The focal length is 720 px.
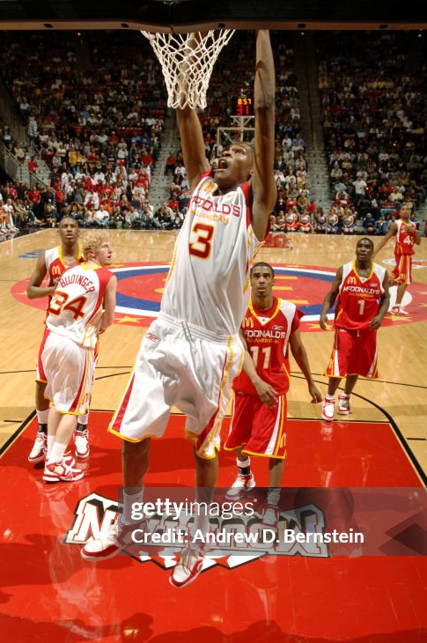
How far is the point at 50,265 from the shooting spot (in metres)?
5.67

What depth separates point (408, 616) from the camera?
3.64m

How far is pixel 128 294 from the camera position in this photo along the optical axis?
39.9 feet

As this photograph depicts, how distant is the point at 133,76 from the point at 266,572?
89.6 feet

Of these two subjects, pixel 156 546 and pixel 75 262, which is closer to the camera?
pixel 156 546

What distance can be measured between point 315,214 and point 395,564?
68.4 feet

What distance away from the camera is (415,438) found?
20.6ft

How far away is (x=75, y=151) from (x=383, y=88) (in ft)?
38.8

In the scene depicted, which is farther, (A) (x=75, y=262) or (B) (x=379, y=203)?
(B) (x=379, y=203)

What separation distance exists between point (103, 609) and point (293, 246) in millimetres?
17114

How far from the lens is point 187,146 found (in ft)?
11.8

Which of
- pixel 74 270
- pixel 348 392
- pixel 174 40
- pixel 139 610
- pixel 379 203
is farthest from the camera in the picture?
pixel 379 203

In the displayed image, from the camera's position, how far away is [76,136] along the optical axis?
26.9 meters

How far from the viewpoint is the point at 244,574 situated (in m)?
3.97

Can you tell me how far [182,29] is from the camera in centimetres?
378

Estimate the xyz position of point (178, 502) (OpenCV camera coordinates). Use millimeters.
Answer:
(-238, 1224, 4800)

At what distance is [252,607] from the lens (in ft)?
12.0

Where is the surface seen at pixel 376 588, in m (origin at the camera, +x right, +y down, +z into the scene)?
(0.89, 1.46, 3.88)

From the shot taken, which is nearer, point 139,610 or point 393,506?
point 139,610

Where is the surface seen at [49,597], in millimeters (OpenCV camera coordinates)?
(-855, 1442, 3647)

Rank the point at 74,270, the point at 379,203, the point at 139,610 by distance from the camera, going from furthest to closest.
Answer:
the point at 379,203, the point at 74,270, the point at 139,610

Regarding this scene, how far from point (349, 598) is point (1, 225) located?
19.0m

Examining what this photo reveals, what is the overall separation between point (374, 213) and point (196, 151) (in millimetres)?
21289
